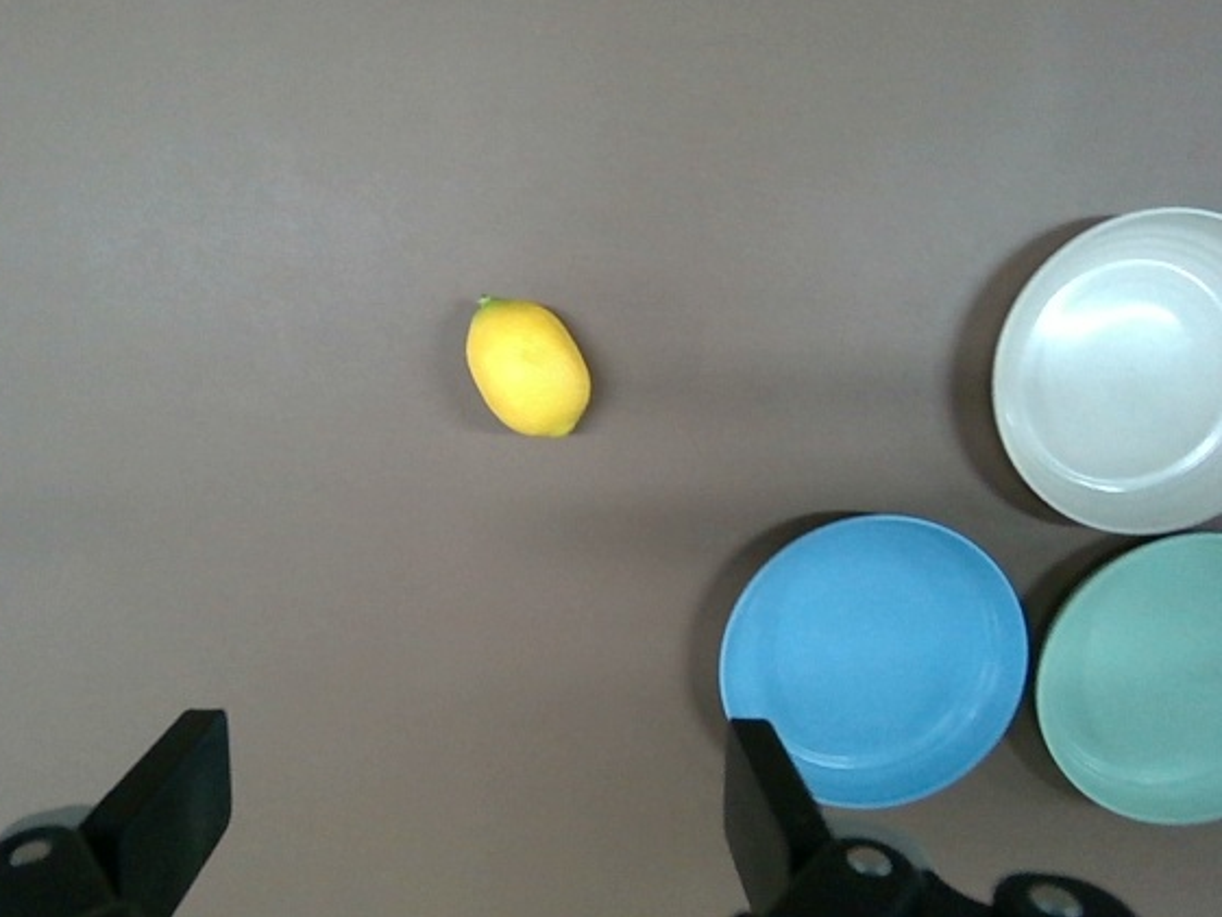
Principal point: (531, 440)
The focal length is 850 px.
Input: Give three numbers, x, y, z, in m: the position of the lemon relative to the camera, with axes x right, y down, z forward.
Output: [-0.002, -0.042, 0.473]
